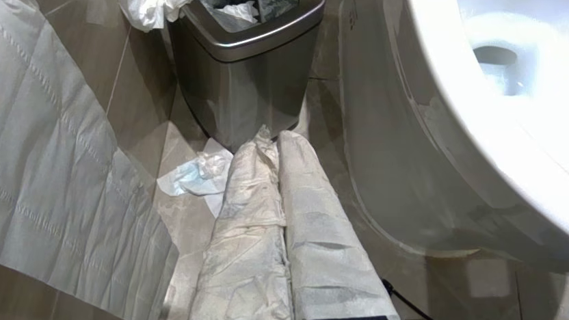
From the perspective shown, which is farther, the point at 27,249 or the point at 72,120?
the point at 72,120

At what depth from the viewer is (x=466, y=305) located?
2.525ft

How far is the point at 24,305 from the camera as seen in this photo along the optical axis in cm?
35.4

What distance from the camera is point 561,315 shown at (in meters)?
0.783

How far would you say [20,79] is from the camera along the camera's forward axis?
0.171 metres

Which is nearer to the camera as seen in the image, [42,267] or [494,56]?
[42,267]

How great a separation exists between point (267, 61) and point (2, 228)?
0.474 metres

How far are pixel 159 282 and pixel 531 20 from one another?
1.938ft

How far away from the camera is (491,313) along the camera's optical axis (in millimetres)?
770

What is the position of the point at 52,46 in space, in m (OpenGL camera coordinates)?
(-0.109, 0.053, -0.193)

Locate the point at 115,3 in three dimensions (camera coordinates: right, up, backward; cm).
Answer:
(-21.3, 19.6, -53.0)

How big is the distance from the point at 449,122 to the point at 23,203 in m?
0.334

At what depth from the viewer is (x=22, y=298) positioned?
1.143 feet

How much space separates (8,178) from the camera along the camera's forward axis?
0.553ft

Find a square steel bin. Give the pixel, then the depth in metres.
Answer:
(244, 58), 0.582 metres

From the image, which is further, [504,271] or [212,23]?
[504,271]

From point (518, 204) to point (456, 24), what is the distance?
17.5 cm

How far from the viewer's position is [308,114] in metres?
0.903
